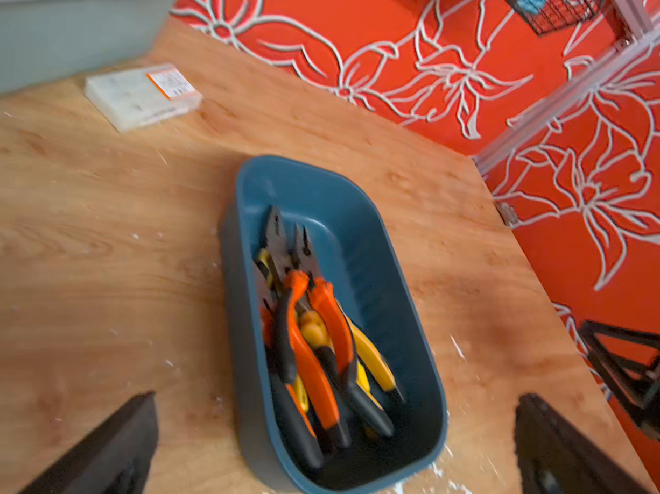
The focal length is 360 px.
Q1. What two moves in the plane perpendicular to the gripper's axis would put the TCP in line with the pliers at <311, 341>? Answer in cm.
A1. 1.4 cm left; 13.1 cm down

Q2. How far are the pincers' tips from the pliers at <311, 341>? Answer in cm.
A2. 19.9 cm

